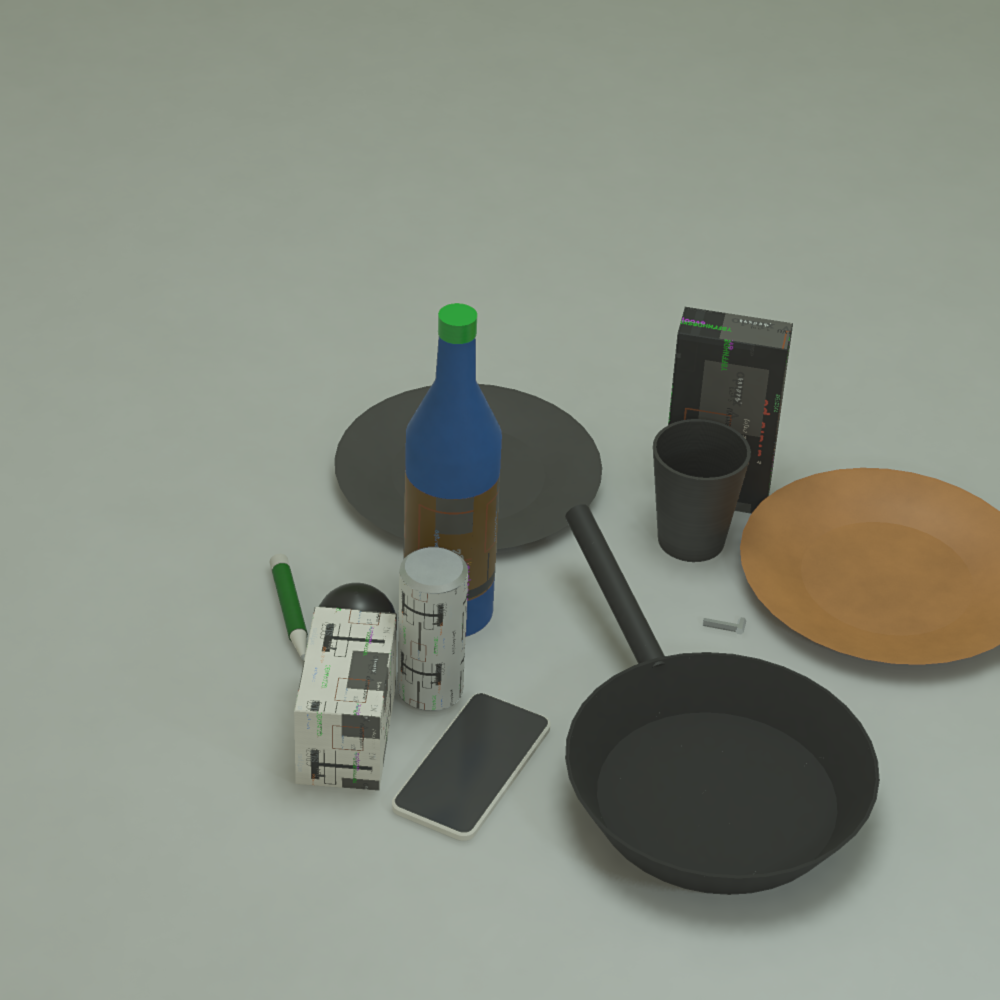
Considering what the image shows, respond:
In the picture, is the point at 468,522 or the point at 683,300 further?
the point at 683,300

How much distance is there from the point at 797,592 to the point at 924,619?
10.8cm

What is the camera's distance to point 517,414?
7.400 ft

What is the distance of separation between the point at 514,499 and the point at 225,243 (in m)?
0.490

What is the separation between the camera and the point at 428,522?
1.960 m

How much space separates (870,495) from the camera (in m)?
2.181

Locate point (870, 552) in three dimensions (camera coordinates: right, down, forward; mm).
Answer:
(321, 46, 2134)

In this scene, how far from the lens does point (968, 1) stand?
9.615 ft

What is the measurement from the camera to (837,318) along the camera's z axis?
2413mm

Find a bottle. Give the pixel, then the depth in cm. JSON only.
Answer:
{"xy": [456, 465], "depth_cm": 191.8}

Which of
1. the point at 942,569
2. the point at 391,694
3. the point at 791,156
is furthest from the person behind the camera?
the point at 791,156

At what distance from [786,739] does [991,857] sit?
0.614ft

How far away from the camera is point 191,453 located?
2211 mm

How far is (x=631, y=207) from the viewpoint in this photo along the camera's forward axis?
8.376 feet

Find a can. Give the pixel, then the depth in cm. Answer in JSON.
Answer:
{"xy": [432, 628], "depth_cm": 190.6}

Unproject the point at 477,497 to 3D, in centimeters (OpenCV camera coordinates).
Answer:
(-1.8, -0.2, 194.5)

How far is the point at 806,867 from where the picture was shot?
1.801 metres

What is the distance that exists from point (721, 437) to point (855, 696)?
10.24 inches

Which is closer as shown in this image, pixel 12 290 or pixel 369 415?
pixel 369 415
